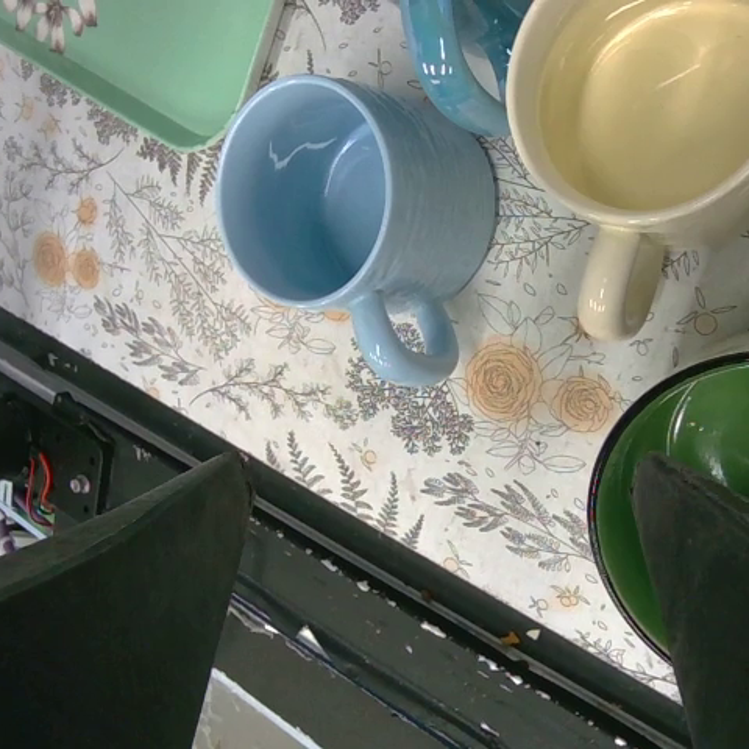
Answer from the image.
If this photo were rotated 90 degrees clockwise, would the light blue mug seen at 356,194 be above or below the cream mug seen at 659,85? -> above
In this photo, which edge of the light blue mug seen at 356,194 faces toward the cream mug seen at 659,85: left or right? -> right
